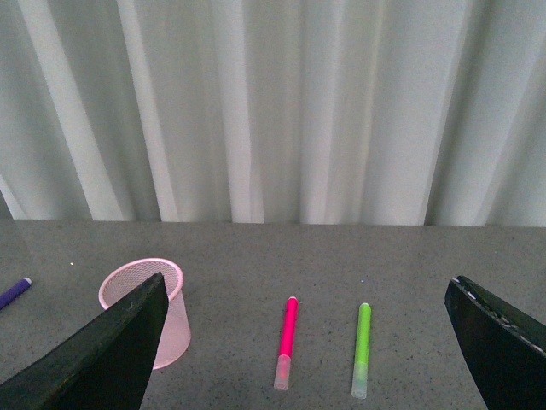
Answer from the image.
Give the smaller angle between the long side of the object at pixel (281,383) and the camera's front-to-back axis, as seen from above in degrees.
10
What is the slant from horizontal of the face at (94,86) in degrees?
90
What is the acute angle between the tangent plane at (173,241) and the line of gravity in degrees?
90
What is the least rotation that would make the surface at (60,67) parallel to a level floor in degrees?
88
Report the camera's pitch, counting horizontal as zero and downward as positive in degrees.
29
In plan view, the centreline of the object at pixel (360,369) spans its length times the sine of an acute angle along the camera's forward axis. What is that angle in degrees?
74
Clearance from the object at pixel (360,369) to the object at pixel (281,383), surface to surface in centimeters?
6.8
